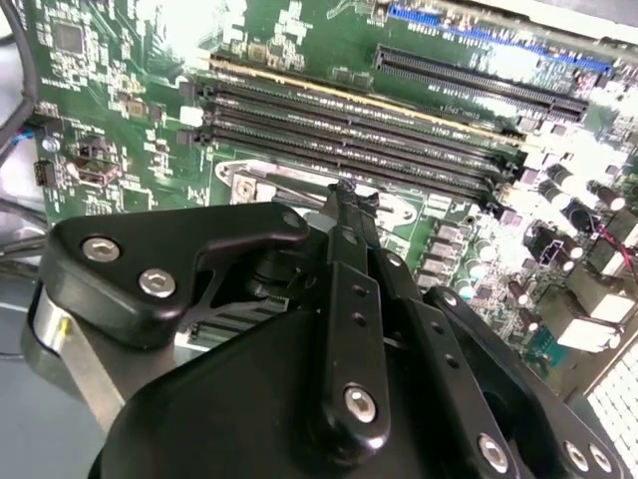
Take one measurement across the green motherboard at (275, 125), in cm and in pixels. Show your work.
Actual span ~ 27.5 cm
Edges: (37, 63), (602, 210)
Span in the image = sqrt((602 - 37)**2 + (210 - 63)**2) = 584 px
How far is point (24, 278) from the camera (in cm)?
26.2
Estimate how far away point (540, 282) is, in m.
0.217
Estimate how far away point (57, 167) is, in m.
0.202
